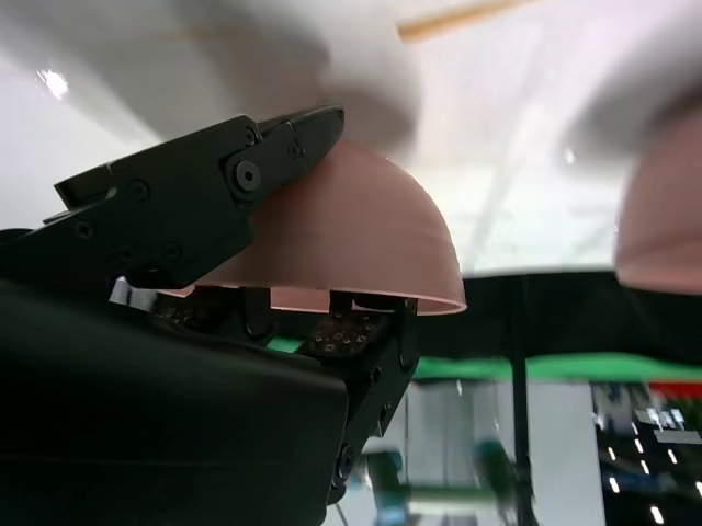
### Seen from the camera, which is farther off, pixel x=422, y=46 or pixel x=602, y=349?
Pixel x=602, y=349

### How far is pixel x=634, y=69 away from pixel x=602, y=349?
Approx. 80.7 cm

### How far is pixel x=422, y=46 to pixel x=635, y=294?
Approx. 84.0 cm

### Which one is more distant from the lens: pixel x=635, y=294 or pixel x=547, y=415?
Pixel x=547, y=415

